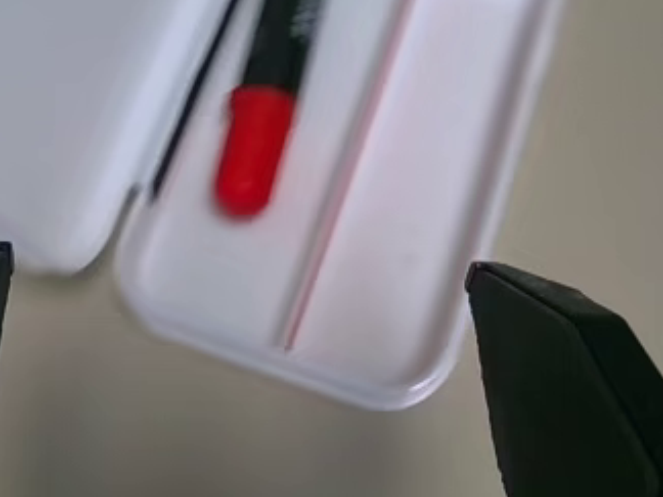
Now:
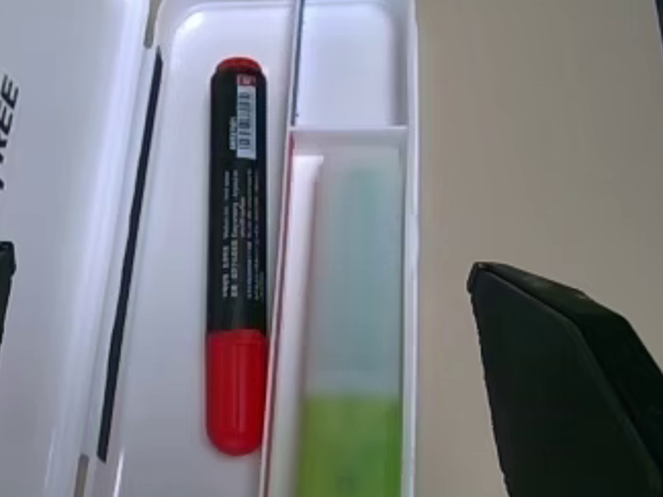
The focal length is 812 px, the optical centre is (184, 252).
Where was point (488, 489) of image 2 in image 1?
hidden
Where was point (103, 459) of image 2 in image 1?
[153, 198]
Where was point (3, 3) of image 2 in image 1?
out of view
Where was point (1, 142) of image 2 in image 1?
out of view
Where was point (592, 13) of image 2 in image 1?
out of view
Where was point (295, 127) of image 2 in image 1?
out of view
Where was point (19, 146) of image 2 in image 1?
out of view
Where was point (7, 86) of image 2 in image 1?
out of view
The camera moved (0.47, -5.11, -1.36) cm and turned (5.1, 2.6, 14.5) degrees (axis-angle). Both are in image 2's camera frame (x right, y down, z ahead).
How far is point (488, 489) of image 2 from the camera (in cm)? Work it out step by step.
Same point in image 1: hidden, so can't triangulate
Estimated depth: about 20.8 cm
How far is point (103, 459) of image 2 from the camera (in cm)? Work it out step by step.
Same point in image 1: (153, 198)
Lens distortion: small
With the camera's turn undone = (153, 198) rotated by (-5.1, -2.6, -14.5) degrees = (113, 284)
Shift in y = 284 - 459 = -175 px
Pixels from centre = 284 - 252 = 32 px
Depth = (focal length * move down - pixels from centre * move ahead) / shift = (812 * (-5.11) - 32 * (-1.36)) / (-175) = (-4149.32 - (-43.52)) / (-175) = -4105.8 / (-175) = 23.5 cm
